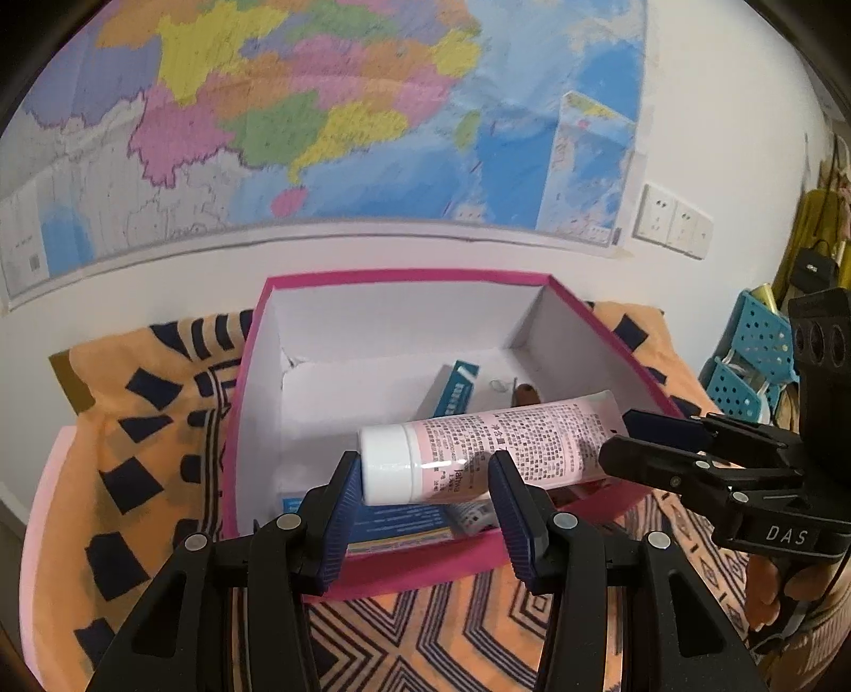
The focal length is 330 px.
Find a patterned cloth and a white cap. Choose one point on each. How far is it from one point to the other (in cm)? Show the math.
Patterned cloth: at (149, 436), depth ≈ 23.7 cm
White cap: at (385, 452), depth ≈ 11.6 cm
Difference in the image plane ≈ 26.7 cm
Depth difference = 23.7 − 11.6 = 12.1 cm
Straight-line distance = √(difference in the image plane² + depth difference²) = √(26.7² + 12.1²) = 29.3 cm
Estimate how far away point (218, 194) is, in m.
0.231
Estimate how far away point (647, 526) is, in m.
0.227
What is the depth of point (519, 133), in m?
0.267
